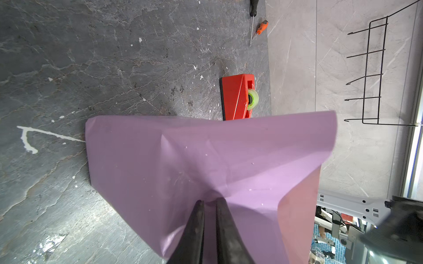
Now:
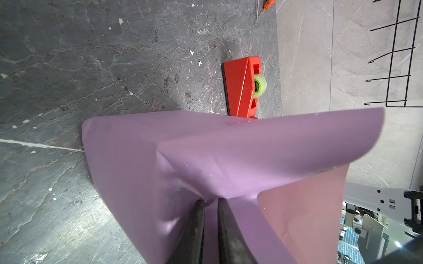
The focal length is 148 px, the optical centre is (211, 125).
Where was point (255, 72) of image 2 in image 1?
[249, 87]
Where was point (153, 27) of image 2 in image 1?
[165, 45]
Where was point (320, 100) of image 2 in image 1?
hidden
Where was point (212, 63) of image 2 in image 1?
[211, 77]
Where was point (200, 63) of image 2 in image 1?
[202, 76]
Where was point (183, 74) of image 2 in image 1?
[187, 85]
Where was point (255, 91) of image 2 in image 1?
[248, 103]
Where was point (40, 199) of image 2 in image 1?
[65, 185]
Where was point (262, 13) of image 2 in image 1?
[255, 37]
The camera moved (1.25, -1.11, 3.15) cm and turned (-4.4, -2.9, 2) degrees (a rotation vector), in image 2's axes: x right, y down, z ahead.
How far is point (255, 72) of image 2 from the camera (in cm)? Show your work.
Match in image 1: (249, 87)
Lens distortion: small
Corrected for the turn = (249, 87) rotated by (4.4, 2.9, -2) degrees = (256, 72)
Disparity in x = 256 - 255 = 1 px, too small to triangulate
Depth by eye ≈ 32.3 cm
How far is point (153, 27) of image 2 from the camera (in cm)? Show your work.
Match in image 1: (165, 45)
Lens distortion: small, but non-square pixels can throw off triangulation
Depth by eye ≈ 20.6 cm
